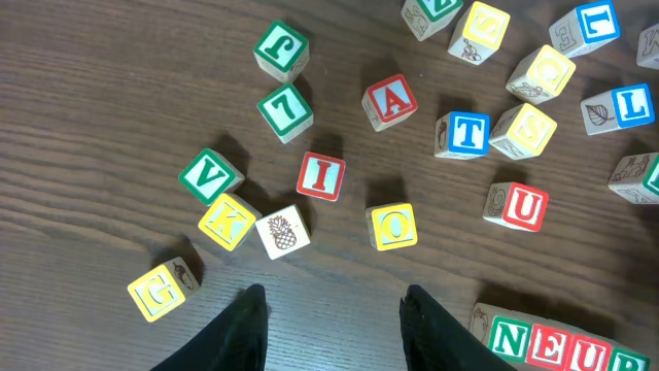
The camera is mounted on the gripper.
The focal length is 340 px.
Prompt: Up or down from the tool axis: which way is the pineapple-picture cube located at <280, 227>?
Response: down

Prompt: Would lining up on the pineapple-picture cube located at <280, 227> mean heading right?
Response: no

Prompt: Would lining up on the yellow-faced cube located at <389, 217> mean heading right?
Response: yes

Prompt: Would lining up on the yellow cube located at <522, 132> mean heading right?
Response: yes

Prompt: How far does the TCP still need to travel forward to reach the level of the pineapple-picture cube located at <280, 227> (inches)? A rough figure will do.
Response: 5 in

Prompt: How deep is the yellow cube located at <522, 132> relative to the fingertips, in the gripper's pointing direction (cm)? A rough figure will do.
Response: 17 cm

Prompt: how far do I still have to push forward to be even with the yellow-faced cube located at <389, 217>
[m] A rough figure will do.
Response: 0.13 m

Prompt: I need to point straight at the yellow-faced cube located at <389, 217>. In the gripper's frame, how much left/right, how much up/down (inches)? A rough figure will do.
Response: right: 2 in, down: 2 in

